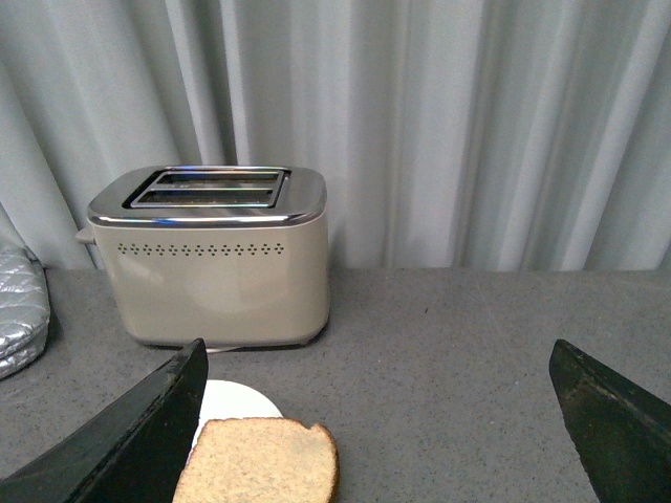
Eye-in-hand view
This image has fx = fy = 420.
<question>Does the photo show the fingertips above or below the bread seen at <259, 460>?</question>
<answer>above</answer>
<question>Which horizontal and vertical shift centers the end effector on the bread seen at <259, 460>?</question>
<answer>7.5 centimetres left, then 26.3 centimetres down</answer>
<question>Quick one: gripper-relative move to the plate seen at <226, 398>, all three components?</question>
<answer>12.2 centimetres left, then 27.5 centimetres down, then 22.5 centimetres forward</answer>
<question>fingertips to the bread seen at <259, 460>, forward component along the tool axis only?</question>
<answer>14.6 centimetres</answer>
